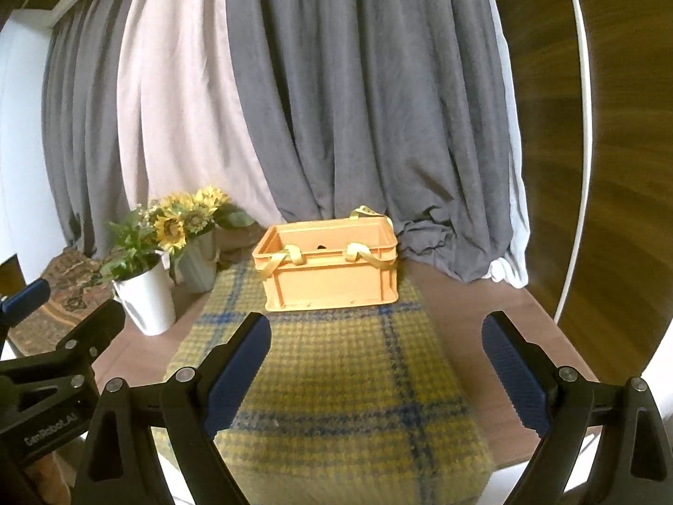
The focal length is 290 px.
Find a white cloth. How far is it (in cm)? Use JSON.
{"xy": [509, 268], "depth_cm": 65.1}
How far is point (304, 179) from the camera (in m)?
0.737
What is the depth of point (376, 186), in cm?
74.2
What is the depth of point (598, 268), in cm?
36.5
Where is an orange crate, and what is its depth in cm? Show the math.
Pixel: (328, 264)
Edge pixels: (256, 267), (396, 253)
Apparent span = √((396 − 256)² + (267 − 253)²) = 141 px
True span ≈ 28.0 cm
Depth = focal length × true span / apparent span = 290 × 28.0 / 141 = 57.6 cm
